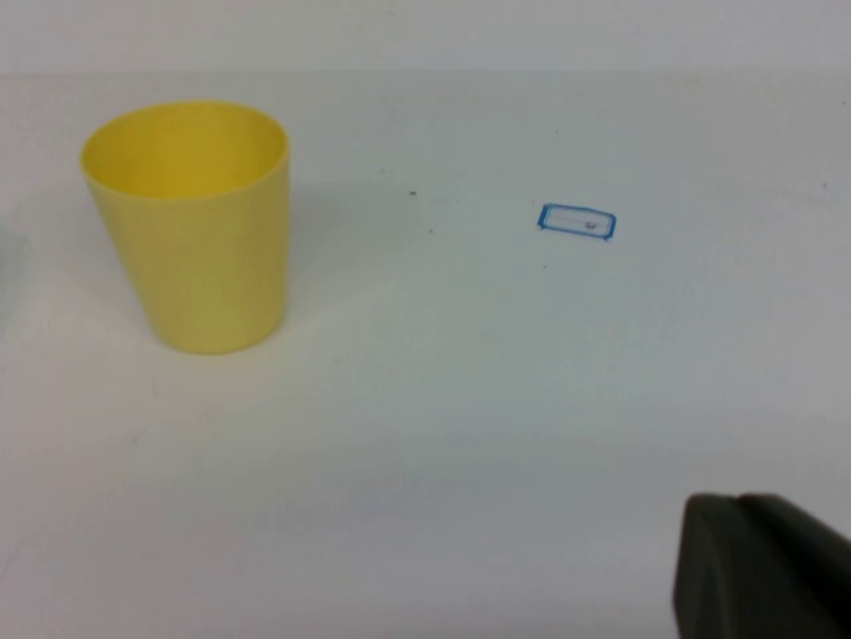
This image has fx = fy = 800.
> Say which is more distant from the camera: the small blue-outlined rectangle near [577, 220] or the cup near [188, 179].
The small blue-outlined rectangle.
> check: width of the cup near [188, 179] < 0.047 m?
No.
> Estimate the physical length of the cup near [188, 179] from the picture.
0.105 m.
